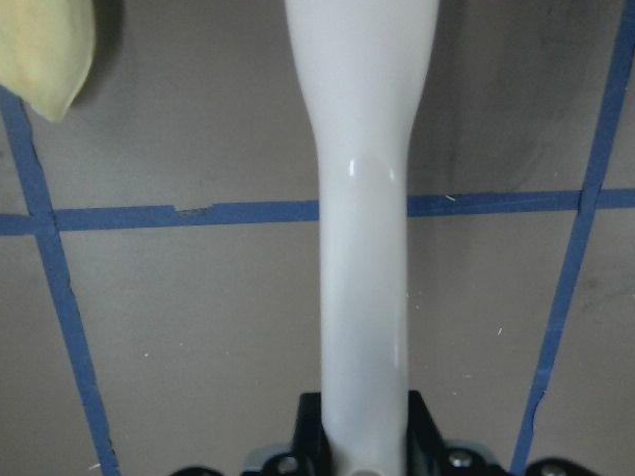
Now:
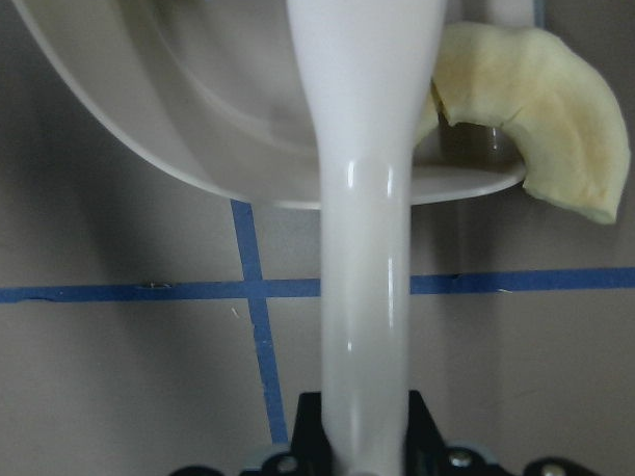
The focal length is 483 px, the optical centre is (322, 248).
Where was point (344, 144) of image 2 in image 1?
moved
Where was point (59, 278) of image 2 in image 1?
out of view
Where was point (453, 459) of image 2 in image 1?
on the gripper
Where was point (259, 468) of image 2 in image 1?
on the gripper
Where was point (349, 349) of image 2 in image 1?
moved
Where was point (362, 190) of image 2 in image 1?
moved
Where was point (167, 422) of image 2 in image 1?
out of view
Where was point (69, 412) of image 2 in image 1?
out of view
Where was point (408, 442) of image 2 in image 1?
on the gripper
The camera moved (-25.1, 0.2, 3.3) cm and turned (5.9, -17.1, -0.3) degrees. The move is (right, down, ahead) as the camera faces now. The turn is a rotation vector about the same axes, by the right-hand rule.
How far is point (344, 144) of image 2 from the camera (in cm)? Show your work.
In image 1: it moved, so can't triangulate
Estimated depth ~ 12.4 cm
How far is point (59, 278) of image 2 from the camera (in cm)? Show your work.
In image 1: out of view, so can't triangulate
Estimated depth ~ 26.2 cm
